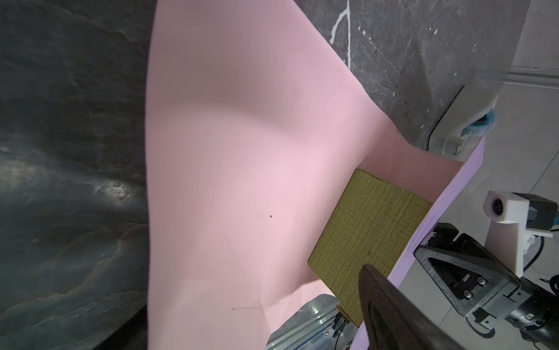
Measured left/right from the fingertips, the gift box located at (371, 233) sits 9.5 centimeters to the right.
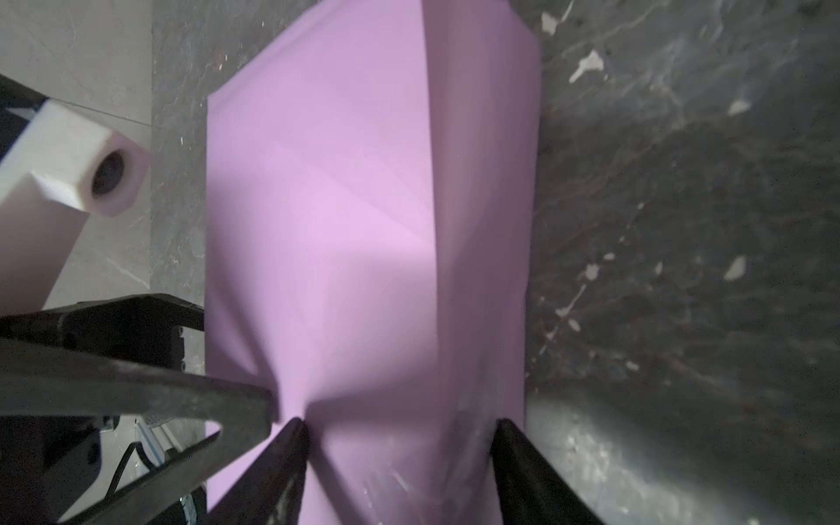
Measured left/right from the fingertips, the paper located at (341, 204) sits 1.5 centimeters to the left.
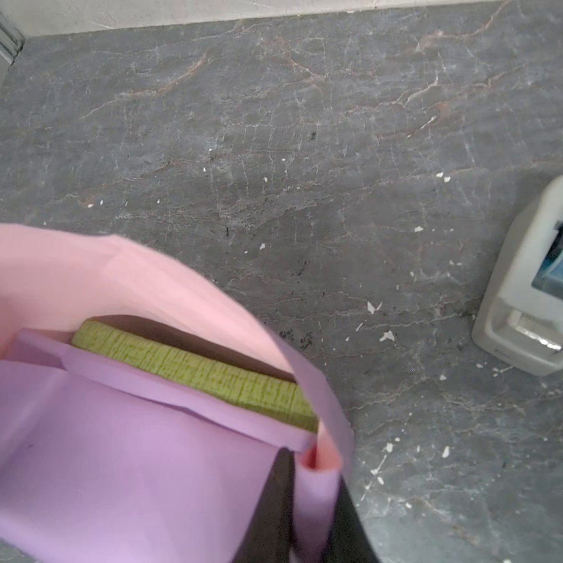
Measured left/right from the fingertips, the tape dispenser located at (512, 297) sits 13.8 centimeters to the right.
